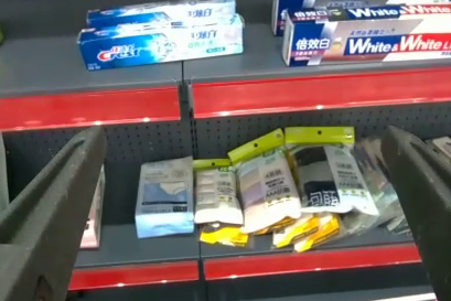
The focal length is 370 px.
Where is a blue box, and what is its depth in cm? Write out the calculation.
Location: (128, 45)
Endpoints: (80, 50), (241, 32)
Apparent size = √((241 - 80)² + (50 - 32)²) = 162 px
True size ≈ 19.4 cm
Depth = focal length × true size / apparent size = 370 × 19.4 / 162 = 44.3 cm
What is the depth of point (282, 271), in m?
0.737
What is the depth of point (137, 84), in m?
0.423
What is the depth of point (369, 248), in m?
0.748
